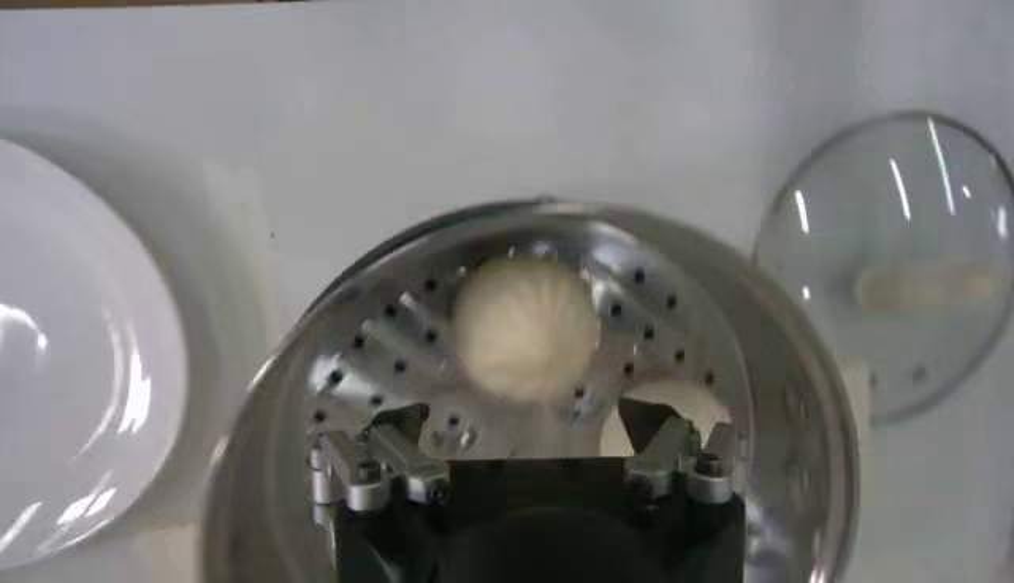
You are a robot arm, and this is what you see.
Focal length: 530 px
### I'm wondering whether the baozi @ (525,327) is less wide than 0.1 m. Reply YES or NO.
YES.

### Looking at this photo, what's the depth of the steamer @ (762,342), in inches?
10.8 in.

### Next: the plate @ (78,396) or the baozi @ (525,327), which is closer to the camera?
The baozi.

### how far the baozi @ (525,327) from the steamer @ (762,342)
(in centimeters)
13.0 cm.

